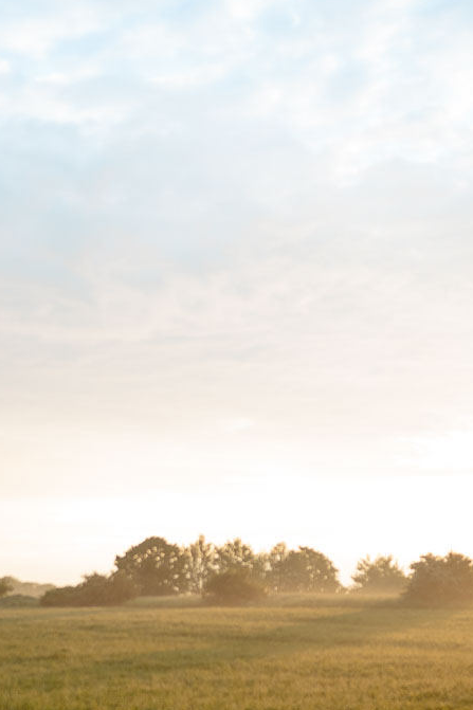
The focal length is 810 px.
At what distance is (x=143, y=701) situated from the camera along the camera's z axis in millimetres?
17512

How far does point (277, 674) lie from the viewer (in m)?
23.3

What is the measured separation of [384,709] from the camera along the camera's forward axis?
55.1 ft

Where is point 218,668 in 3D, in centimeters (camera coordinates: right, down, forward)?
(-59, 972, 2456)

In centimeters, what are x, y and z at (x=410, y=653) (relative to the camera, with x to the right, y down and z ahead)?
(635, 1129, 3086)

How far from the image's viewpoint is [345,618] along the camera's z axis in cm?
5609

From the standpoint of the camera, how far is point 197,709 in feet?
54.5

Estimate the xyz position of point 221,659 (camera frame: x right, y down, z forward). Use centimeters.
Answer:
(-55, 1049, 2726)

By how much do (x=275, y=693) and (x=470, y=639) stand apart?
22229 mm

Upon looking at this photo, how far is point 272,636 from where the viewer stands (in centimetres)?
3884

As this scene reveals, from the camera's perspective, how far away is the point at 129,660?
86.8ft

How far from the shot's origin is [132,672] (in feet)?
76.4

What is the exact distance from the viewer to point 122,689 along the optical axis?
19.4m
